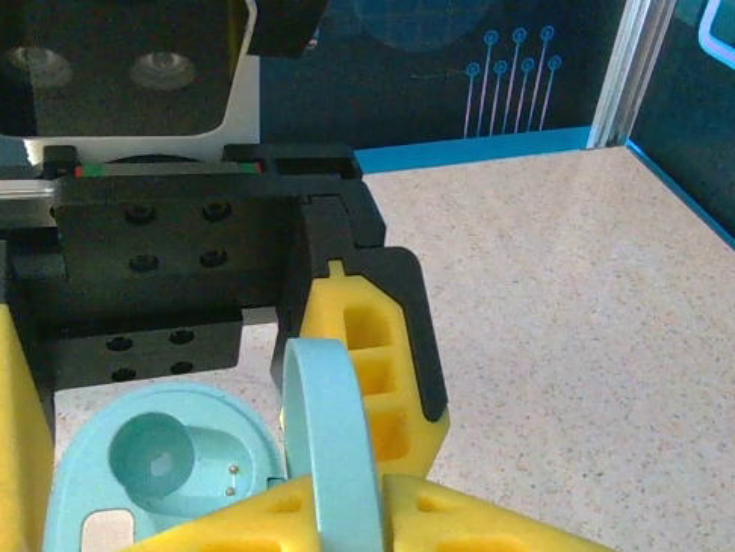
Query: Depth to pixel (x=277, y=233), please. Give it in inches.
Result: 5.5 in.
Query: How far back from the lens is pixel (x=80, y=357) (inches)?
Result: 5.5 in.
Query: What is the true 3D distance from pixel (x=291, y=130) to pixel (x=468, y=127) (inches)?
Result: 9.6 in.
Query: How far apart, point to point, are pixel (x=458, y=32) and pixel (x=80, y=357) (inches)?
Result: 27.2 in.
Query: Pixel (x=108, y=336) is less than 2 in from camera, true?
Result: No.
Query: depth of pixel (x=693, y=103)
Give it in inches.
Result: 28.1 in.
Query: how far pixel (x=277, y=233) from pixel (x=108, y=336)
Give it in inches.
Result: 1.9 in.
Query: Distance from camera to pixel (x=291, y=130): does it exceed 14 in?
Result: Yes.
